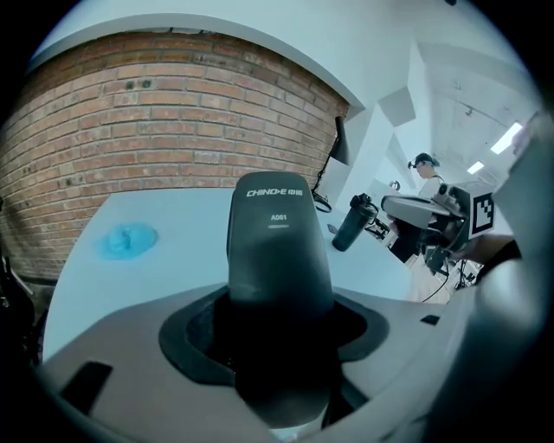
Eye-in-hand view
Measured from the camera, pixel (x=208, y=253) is 12 inches away.
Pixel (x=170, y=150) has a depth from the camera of 16 inches.
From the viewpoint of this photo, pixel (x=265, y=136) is 22 inches away.
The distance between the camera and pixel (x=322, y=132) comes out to 27 inches.
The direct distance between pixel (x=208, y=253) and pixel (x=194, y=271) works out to 2 inches.
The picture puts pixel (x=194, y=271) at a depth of 10 inches.
